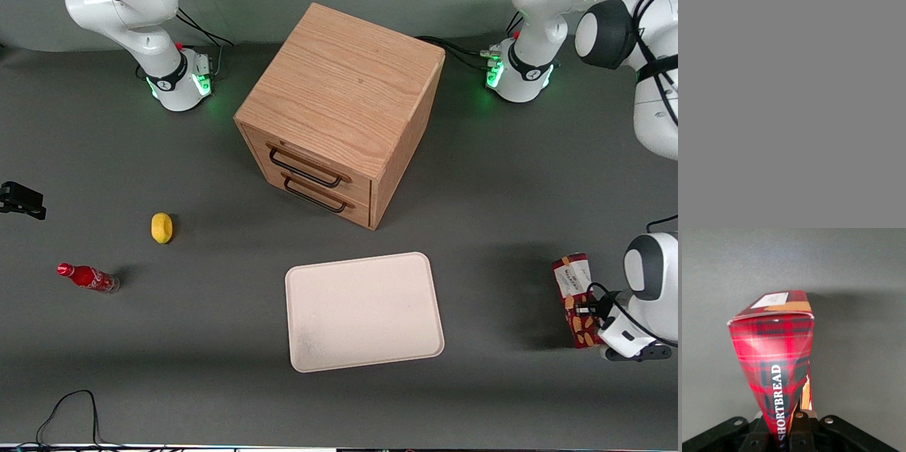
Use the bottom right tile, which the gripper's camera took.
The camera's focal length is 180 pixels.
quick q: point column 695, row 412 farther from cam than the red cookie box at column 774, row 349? Yes.
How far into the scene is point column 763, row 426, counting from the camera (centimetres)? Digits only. 10.4
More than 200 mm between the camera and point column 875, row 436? Yes.
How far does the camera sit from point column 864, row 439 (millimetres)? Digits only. 89
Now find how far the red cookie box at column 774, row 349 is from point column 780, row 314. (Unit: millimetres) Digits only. 15
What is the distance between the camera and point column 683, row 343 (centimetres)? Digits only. 23.5
